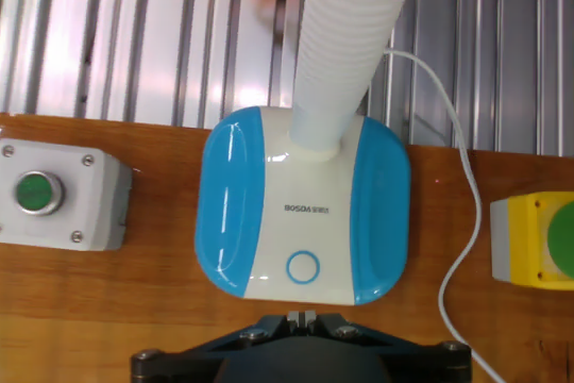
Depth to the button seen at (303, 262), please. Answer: It's 37.1 cm away.
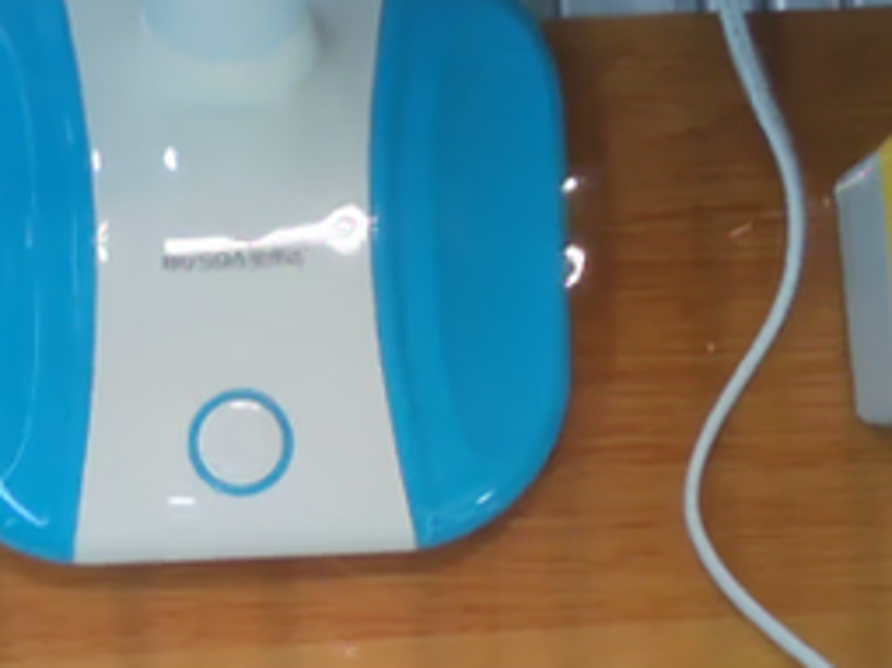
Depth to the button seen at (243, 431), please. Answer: It's 39.3 cm away.
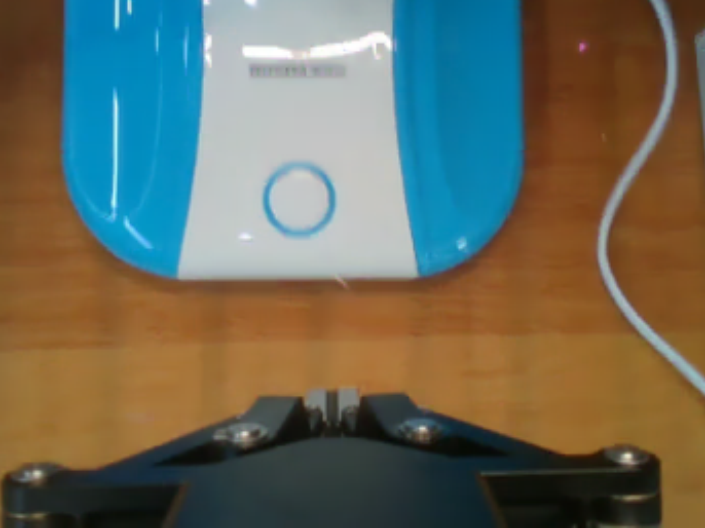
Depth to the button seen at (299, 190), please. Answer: It's 33.1 cm away.
